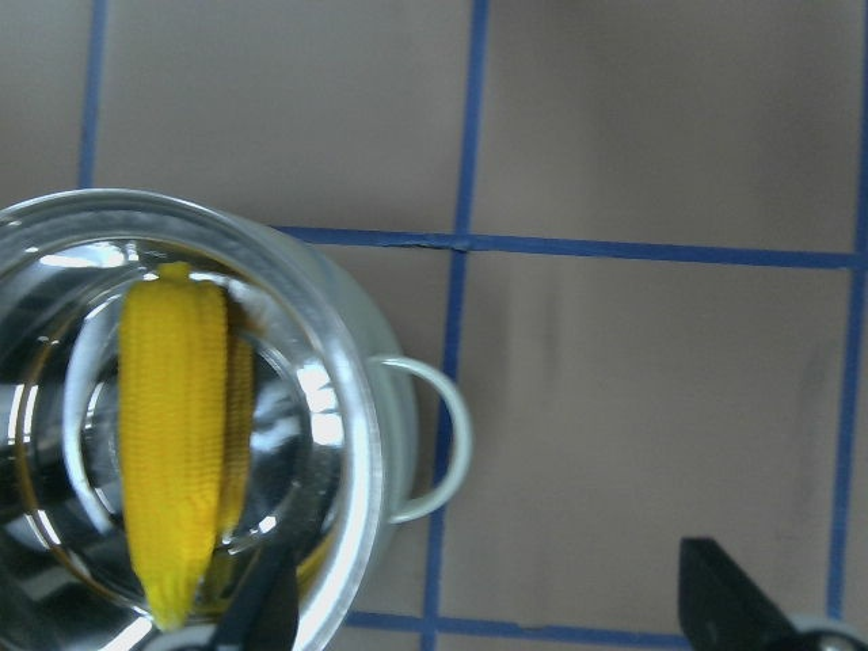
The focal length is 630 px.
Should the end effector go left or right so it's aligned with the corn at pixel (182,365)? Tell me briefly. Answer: Relative to the gripper, the corn at pixel (182,365) is on the left.
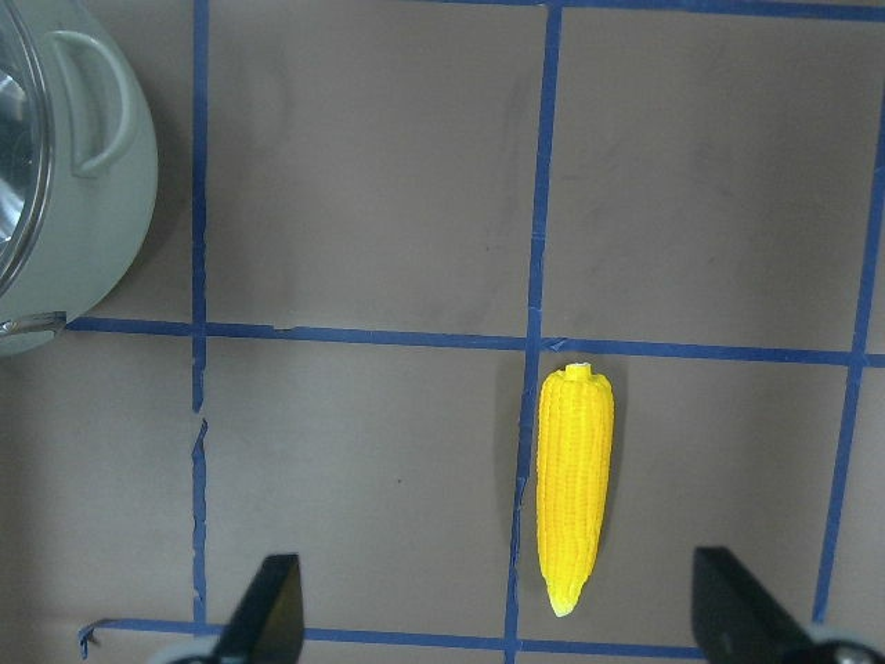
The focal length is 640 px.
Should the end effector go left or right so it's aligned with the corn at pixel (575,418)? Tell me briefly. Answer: Relative to the gripper, the corn at pixel (575,418) is on the right.
